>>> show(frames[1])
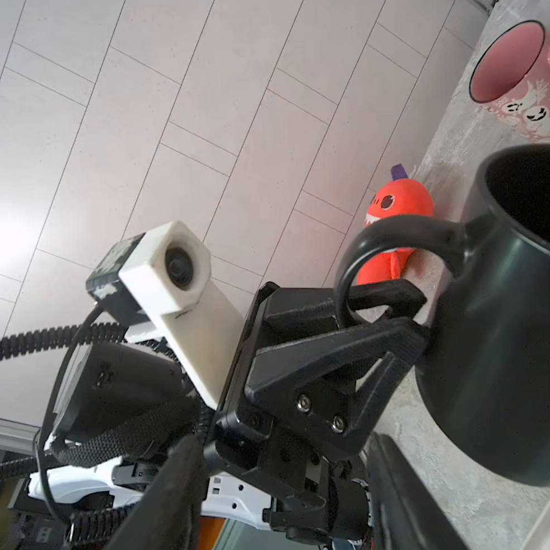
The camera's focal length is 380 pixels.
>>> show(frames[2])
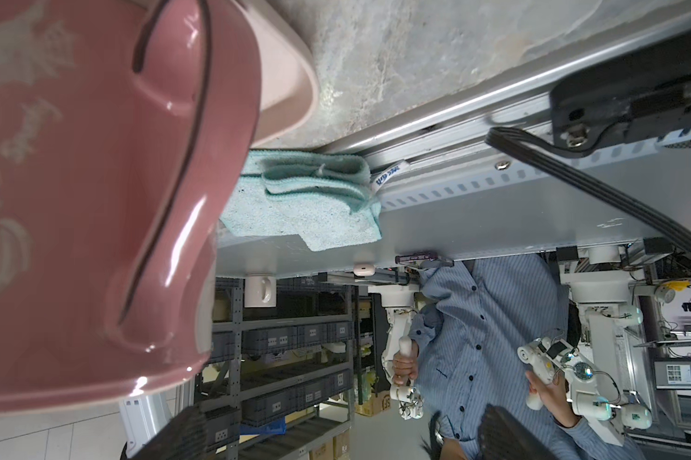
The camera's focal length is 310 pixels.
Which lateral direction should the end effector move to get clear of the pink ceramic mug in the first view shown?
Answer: left
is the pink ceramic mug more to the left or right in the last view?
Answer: left
